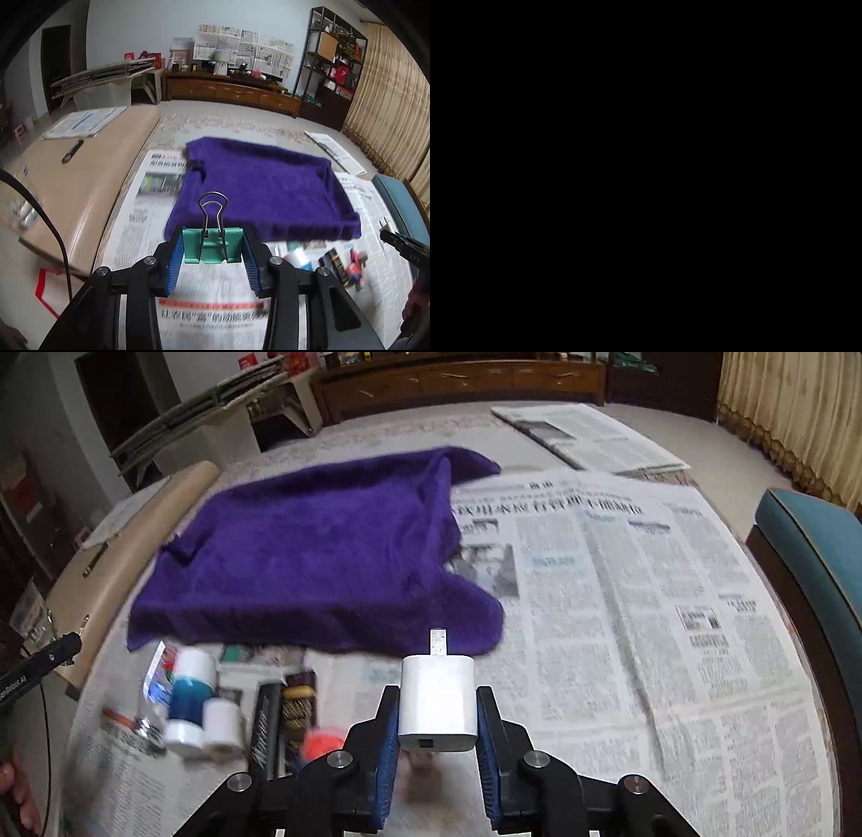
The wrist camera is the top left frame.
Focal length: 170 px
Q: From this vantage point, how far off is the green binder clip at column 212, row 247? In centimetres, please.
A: It's roughly 10.4 centimetres from the lens.
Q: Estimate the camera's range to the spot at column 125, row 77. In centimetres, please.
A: 85.4 centimetres or so.
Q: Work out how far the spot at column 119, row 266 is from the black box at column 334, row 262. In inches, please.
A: Estimated: 12.8 inches.
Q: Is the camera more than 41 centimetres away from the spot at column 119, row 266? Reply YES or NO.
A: NO
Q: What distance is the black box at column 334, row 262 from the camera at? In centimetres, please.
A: It's about 19.5 centimetres away.
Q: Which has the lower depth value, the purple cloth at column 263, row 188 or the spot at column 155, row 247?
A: It looks like the spot at column 155, row 247 is nearer.
